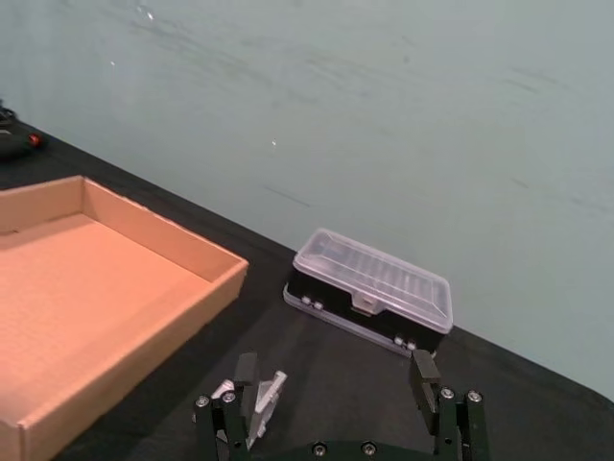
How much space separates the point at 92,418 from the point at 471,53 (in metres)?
0.64

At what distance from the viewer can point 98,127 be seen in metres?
0.88

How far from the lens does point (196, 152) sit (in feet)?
2.63

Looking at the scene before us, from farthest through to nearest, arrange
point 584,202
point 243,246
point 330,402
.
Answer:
1. point 584,202
2. point 243,246
3. point 330,402

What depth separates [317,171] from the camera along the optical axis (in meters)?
0.72

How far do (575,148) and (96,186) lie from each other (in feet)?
2.11

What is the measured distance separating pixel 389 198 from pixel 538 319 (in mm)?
337

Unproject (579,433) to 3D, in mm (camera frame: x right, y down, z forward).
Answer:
(247, 183, 339)

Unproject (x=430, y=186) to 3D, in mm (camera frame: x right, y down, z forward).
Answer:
(214, -77, 651)

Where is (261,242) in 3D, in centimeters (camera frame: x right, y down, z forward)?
(-5.5, 1.4, 46.3)

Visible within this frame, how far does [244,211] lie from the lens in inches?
31.72

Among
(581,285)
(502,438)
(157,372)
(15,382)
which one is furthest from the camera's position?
(581,285)

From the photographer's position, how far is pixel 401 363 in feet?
1.13

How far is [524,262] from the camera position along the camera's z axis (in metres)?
0.64

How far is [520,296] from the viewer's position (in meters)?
0.66

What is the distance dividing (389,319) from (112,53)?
0.81m

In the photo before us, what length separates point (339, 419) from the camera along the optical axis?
271 mm

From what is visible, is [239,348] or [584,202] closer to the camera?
[239,348]

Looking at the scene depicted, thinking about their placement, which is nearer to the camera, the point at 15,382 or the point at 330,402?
the point at 15,382

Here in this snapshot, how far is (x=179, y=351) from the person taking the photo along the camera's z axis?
28.0cm

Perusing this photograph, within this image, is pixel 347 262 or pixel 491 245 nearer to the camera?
pixel 347 262

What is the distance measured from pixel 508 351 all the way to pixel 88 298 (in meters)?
0.42

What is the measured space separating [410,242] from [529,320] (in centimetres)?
24.9
